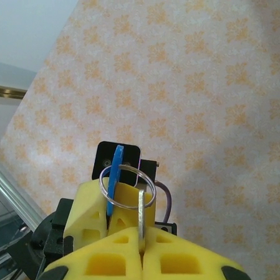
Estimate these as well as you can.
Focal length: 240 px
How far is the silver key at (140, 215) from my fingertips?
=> The gap is 12 mm.
